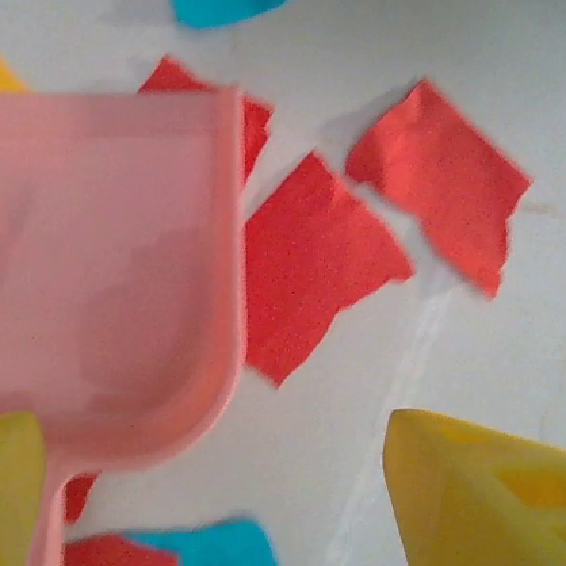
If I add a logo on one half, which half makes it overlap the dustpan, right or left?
left
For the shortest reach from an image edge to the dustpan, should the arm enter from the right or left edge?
left
